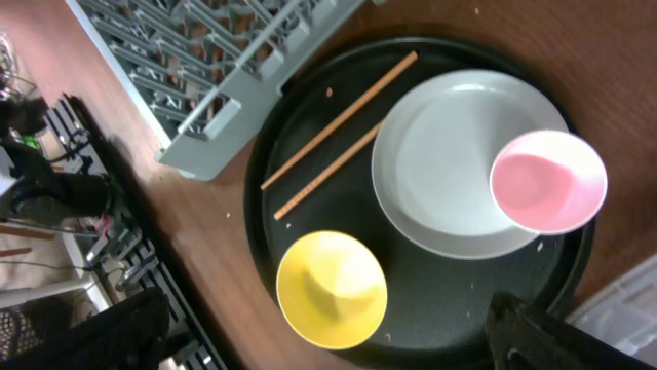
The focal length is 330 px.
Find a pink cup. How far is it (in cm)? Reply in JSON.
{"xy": [548, 174], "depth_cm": 27.4}
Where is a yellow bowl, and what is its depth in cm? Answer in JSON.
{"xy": [332, 292], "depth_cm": 38.9}
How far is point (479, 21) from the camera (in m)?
0.355
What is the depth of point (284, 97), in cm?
40.5
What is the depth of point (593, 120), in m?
0.316
